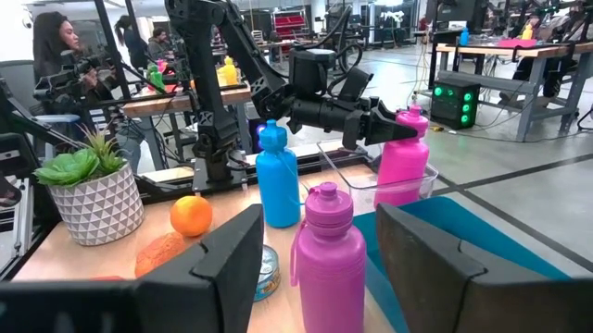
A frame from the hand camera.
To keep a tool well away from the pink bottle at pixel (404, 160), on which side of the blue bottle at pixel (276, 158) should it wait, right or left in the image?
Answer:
Left.
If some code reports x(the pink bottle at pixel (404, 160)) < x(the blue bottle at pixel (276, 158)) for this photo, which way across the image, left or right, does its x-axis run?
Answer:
Left.
